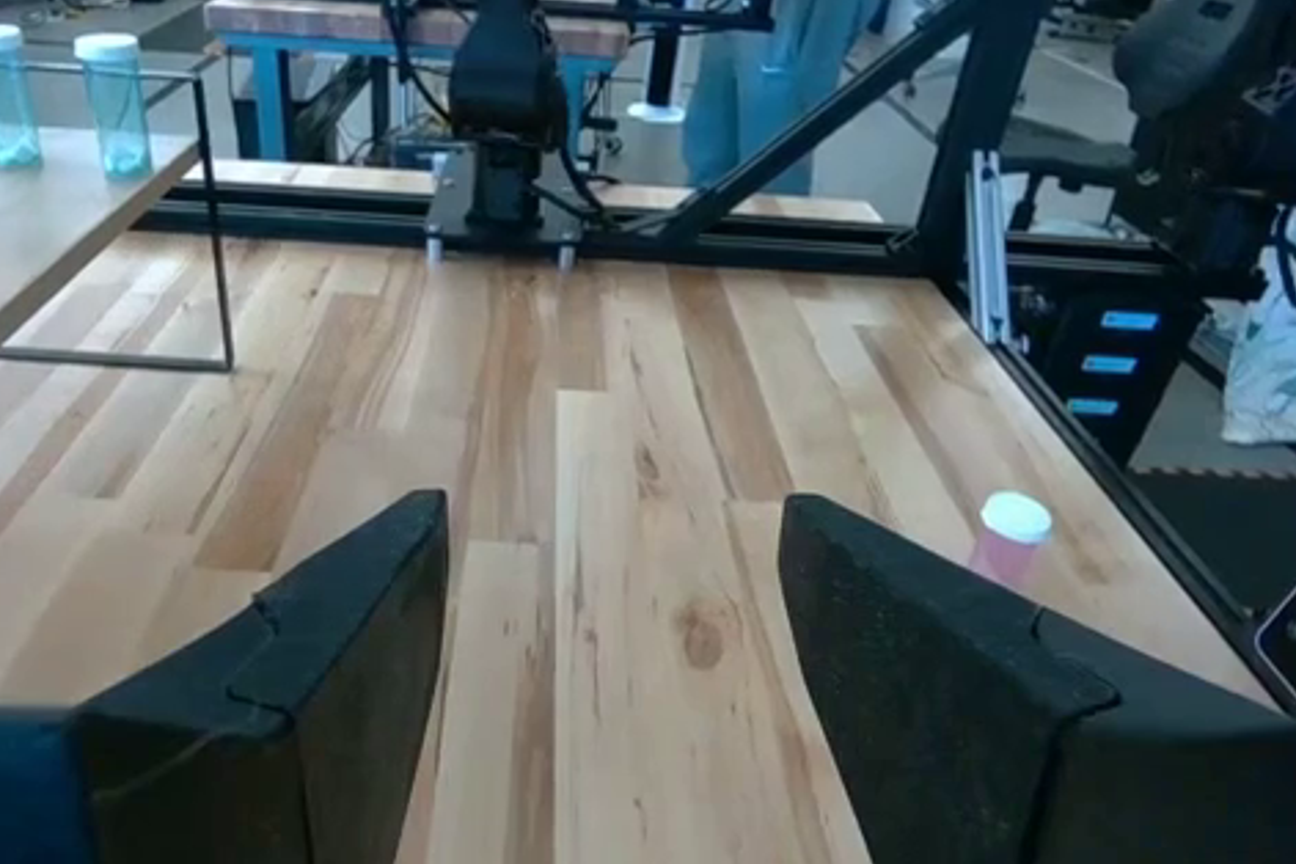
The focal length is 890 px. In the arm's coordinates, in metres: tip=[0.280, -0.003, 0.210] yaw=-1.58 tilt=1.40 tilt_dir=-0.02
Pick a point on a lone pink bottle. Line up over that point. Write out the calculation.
Lone pink bottle: at (1011, 535)
Going straight down, the gripper lands: below the image
Offset right in the image ≈ 0.200 m
Offset up in the image ≈ 0.218 m
Image right, in the arm's axes = (cos(yaw), sin(yaw)) = (cos(-1.58), sin(-1.58)) = (-0.009, -1.000)
Image up, in the arm's axes = (-sin(yaw), cos(yaw)) = (1.000, -0.009)
Move = offset right × image right + offset up × image up = 0.200 × (-0.009, -1.000) + 0.218 × (1.000, -0.009) = (0.216, -0.202) m
Goal = tip + move = (0.280, -0.003) + (0.216, -0.202) = (0.496, -0.205) m
Distance to move = √(0.216² + (-0.202)²) = 0.296 m
Already lined up (within 0.02 m)? 0.296 ≥ 0.02, so no
